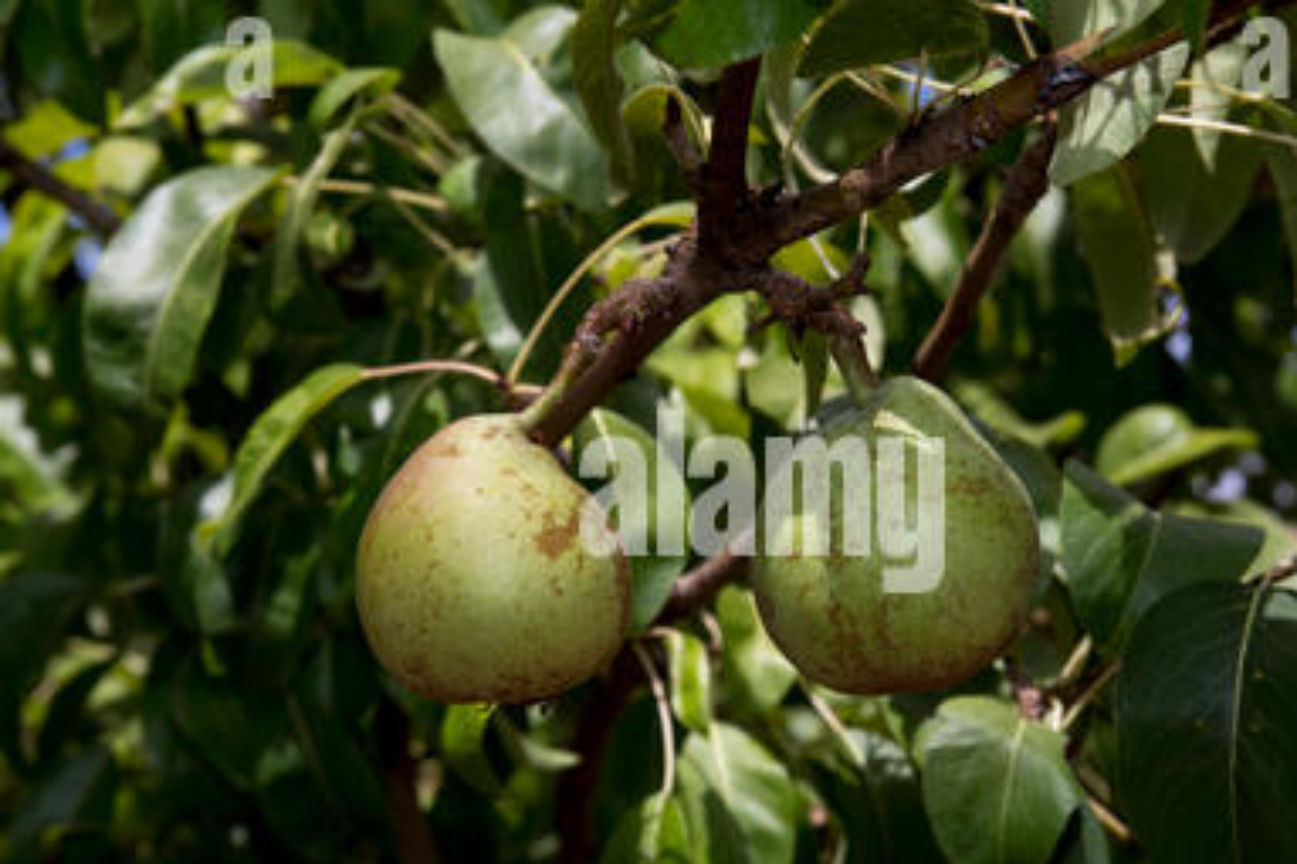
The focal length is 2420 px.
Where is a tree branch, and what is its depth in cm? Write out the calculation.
Location: (987, 255)
Opposite edges: (922, 377), (1054, 123)
Apparent span = sqrt((1054 - 922)^2 + (377 - 123)^2) = 286 px
Actual span: about 7.1 cm
Depth = focal length * actual span / apparent span = 2420 * 7.1 / 286 = 60.1 cm
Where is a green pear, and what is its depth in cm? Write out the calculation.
Location: (855, 584)
Opposite edges: (838, 689), (966, 418)
Apparent span = sqrt((966 - 838)^2 + (689 - 418)^2) = 300 px
Actual span: about 5.9 cm
Depth = focal length * actual span / apparent span = 2420 * 5.9 / 300 = 47.6 cm
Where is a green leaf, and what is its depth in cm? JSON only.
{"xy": [1227, 740], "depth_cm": 58.2}
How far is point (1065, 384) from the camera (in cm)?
81.7
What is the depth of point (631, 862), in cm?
63.0
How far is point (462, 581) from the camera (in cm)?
46.6
